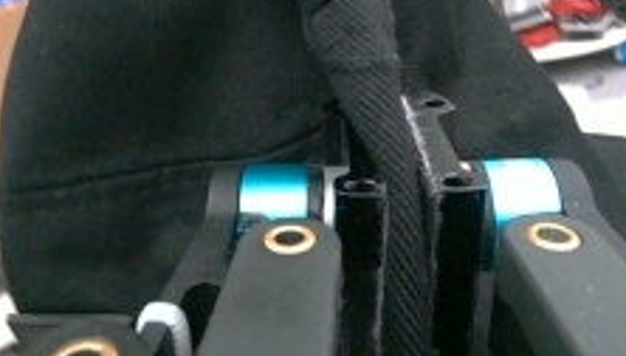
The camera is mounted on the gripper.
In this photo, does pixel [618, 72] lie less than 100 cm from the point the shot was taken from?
no
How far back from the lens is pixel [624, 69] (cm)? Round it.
250 cm
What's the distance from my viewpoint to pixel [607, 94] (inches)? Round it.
91 in
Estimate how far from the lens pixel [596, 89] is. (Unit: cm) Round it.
240 cm
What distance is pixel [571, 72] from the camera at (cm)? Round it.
262 cm
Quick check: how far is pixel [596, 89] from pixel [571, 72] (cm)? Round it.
25 cm
